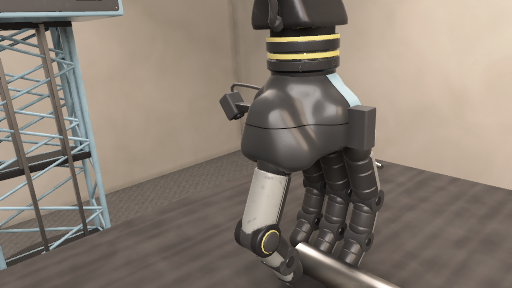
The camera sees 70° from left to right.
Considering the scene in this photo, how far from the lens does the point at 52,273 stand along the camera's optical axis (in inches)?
15.17

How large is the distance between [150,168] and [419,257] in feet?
8.044

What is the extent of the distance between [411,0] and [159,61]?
5.305 ft

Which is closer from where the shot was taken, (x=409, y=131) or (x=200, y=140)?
(x=409, y=131)

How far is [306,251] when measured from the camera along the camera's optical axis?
35.2 centimetres

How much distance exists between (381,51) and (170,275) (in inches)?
78.15

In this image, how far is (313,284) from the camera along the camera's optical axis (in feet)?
1.136

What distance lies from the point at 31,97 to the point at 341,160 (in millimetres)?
2186

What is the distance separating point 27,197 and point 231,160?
1407mm

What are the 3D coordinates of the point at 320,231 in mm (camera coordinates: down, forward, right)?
(91, 380, 67)

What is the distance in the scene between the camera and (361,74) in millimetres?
2195

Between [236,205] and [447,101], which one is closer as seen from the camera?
[236,205]

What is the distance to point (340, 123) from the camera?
10.71 inches

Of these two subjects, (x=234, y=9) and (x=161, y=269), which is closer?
(x=161, y=269)

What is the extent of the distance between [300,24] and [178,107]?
8.311 ft

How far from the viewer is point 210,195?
54.8 cm

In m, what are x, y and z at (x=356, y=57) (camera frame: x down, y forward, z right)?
(-0.517, 2.192, 0.601)

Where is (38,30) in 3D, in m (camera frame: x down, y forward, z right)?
(-0.317, 1.025, -0.608)

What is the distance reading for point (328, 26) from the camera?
276mm

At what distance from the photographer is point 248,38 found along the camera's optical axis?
2.829 metres

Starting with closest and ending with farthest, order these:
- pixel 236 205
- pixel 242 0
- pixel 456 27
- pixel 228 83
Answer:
pixel 236 205 < pixel 456 27 < pixel 242 0 < pixel 228 83

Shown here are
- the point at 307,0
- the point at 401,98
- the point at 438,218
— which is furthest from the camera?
the point at 401,98

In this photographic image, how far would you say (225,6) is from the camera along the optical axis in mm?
2834
